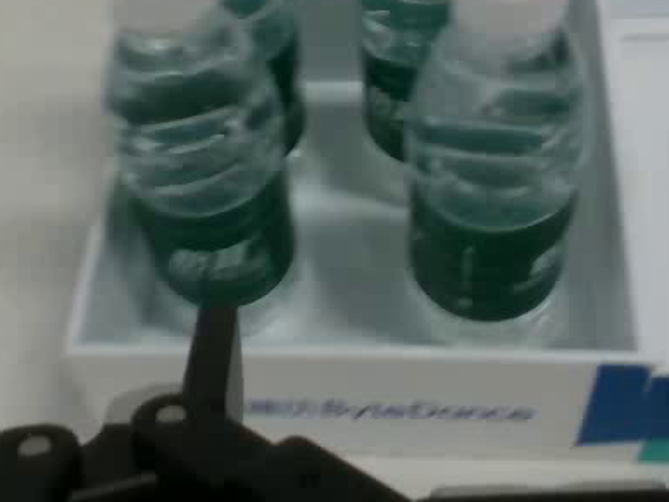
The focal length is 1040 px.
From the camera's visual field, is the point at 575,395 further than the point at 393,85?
No

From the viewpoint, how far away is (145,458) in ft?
0.43

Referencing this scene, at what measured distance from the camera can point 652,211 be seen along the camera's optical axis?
14.71 inches

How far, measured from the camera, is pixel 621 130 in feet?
1.27

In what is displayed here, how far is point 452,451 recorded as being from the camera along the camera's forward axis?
0.40 meters

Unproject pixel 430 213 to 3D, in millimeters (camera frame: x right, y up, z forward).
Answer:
(33, 13, 356)

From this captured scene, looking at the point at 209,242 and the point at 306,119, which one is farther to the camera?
the point at 306,119

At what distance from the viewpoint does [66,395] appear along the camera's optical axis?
17.20 inches

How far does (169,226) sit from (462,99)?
11.5 centimetres

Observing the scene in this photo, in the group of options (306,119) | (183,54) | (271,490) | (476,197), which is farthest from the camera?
(306,119)

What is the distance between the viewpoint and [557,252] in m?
0.38

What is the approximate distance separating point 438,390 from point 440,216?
0.199 ft

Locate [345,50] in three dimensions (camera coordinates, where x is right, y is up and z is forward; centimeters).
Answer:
(0.5, 9.5, 49.0)

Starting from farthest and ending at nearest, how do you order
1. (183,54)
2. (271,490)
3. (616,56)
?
1. (616,56)
2. (183,54)
3. (271,490)

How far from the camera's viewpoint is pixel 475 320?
395mm

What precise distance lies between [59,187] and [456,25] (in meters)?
0.26

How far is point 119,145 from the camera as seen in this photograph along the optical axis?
34.1 centimetres

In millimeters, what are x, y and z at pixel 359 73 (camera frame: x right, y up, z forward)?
(12, 87, 505)

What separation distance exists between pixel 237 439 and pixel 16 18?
49.1cm

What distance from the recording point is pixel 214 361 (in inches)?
5.89

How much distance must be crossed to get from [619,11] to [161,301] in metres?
0.23

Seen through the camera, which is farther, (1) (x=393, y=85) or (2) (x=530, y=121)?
(1) (x=393, y=85)

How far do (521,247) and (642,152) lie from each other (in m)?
0.07
